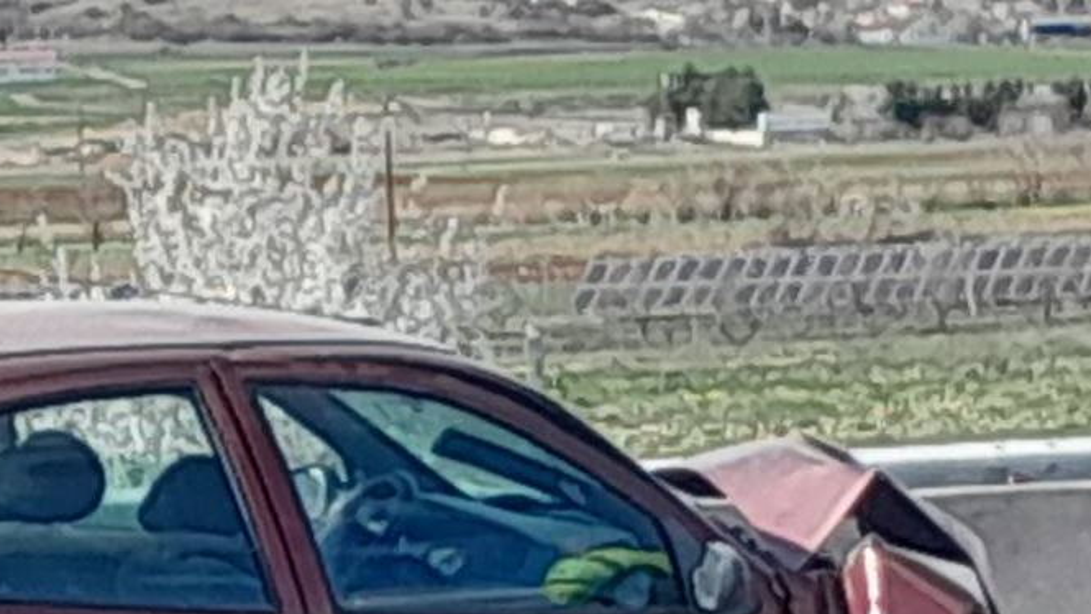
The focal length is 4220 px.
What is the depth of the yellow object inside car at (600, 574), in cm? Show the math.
Endpoints: (544, 575), (674, 580)
Physical span: about 26.8 cm
Span in the image = sqrt((674 - 544)^2 + (580 - 575)^2) = 130 px
Depth = focal length * physical span / span in the image = 4220 * 26.8 / 130 = 870.0 cm
